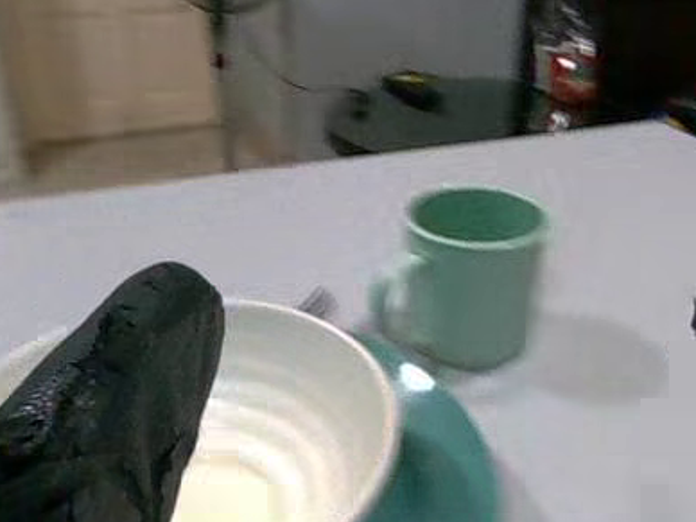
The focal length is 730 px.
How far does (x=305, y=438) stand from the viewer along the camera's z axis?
0.28m

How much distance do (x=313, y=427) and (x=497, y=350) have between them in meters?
0.13

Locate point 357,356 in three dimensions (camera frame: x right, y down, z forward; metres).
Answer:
(0.004, 0.037, 0.283)

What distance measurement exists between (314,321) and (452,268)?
8.5cm

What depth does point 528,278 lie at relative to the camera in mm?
358

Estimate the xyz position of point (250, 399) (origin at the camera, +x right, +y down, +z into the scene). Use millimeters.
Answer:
(-38, 55, 296)

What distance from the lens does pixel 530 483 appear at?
0.32m

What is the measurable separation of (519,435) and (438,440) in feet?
0.18

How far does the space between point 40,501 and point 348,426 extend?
0.21 m

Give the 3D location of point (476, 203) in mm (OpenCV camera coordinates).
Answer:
(71, -32, 403)

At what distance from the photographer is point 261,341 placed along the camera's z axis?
30.0cm

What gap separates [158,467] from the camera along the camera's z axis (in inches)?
3.14

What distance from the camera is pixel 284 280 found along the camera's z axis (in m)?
0.47

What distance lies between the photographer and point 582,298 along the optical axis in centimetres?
44.7

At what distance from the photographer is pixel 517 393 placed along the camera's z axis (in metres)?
0.37

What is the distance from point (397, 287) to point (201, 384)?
0.30m

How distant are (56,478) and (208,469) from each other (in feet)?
0.77

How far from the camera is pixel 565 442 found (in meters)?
0.34
